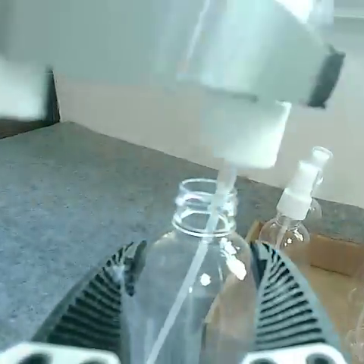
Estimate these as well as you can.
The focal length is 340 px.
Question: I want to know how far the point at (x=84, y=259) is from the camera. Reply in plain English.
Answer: I'd estimate 14.9 inches.

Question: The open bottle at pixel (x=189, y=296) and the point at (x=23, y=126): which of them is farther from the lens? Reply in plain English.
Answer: The point at (x=23, y=126).

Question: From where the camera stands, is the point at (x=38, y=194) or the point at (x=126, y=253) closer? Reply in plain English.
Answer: The point at (x=126, y=253), I think.

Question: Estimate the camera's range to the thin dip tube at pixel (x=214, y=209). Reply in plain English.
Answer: Close to 4.4 inches.

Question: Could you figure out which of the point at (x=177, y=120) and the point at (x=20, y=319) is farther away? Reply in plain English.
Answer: I'd go with the point at (x=177, y=120).

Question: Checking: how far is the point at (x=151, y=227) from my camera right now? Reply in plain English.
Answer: Its depth is about 16.9 inches.

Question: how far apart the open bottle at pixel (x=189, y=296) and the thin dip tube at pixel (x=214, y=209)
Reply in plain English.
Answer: I get 1.1 inches.

